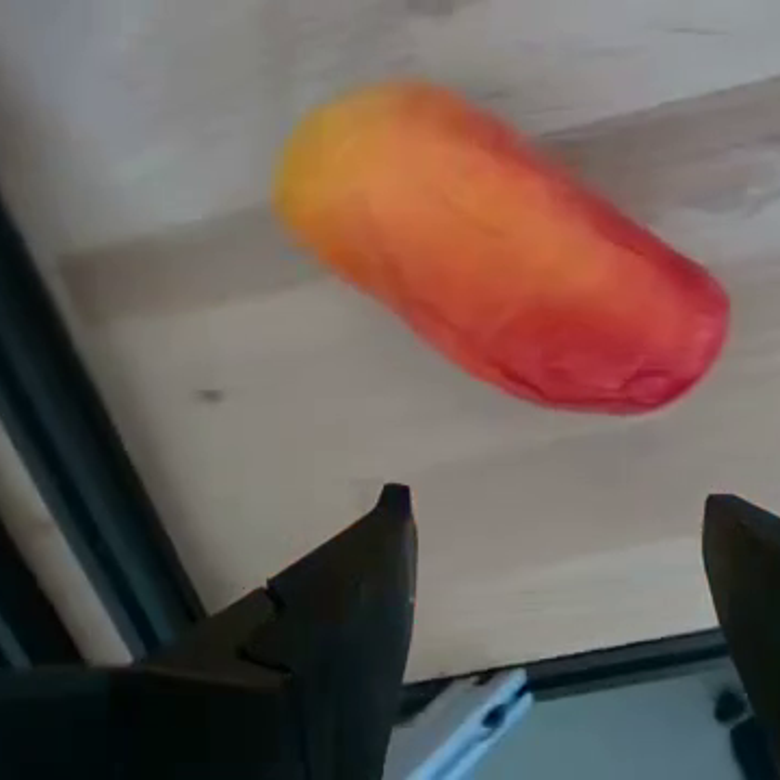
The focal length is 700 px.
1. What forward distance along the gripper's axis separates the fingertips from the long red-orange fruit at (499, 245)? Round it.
5 cm
